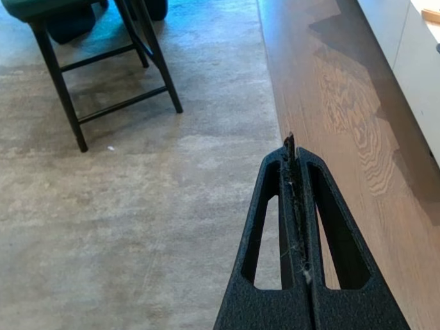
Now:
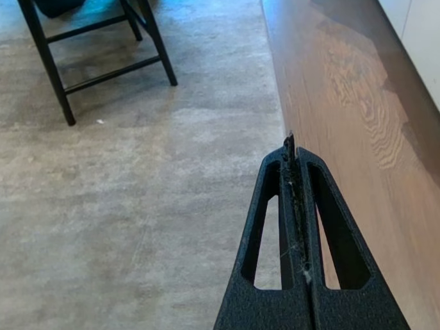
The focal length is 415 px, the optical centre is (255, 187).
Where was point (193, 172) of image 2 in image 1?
[198, 198]
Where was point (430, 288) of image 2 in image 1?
[416, 309]
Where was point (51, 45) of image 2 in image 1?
[64, 74]
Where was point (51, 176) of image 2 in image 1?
[66, 201]
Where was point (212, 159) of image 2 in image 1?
[216, 185]
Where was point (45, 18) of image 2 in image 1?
[57, 46]
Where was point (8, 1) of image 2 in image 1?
[20, 27]
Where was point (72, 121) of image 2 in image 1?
[84, 148]
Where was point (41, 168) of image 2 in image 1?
[56, 193]
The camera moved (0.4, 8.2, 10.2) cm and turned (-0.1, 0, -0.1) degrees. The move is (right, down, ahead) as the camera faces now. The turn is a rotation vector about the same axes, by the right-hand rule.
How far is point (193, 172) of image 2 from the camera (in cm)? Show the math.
In image 1: (198, 198)
Lens distortion: small
With the camera's turn undone = (198, 198) rotated by (0.1, 0, 0.1) degrees = (198, 197)
Shift in y = 197 - 172 = 25 px
Pixels from centre = 197 - 187 = 10 px
Depth = (focal length * move down - pixels from centre * move ahead) / shift = (415 * 8.2 - 10 * 10.2) / 25 = (3403 - 102) / 25 = 3301 / 25 = 132.0 cm
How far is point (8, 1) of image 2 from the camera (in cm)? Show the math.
In image 1: (20, 27)
Lens distortion: small
With the camera's turn undone = (20, 27) rotated by (0.1, 0, 0.1) degrees = (20, 26)
Shift in y = 26 - 1 = 25 px
Pixels from centre = 26 - 187 = -161 px
Depth = (focal length * move down - pixels from centre * move ahead) / shift = (415 * 8.2 - (-161) * 10.2) / 25 = (3403 - (-1642.2)) / 25 = 5045.2 / 25 = 201.8 cm
